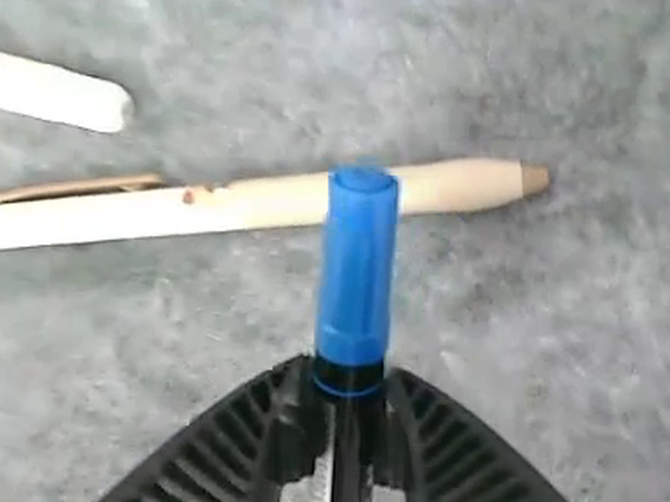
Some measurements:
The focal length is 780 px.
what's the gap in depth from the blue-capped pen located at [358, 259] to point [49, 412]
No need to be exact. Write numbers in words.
Four inches.
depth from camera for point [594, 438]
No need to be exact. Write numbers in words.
Seven inches.
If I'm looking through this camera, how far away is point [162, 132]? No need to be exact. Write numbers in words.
Seven inches.
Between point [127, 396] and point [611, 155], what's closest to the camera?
Point [611, 155].
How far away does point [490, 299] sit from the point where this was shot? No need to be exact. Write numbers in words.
Seven inches.
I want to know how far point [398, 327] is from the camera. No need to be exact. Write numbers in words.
Seven inches.
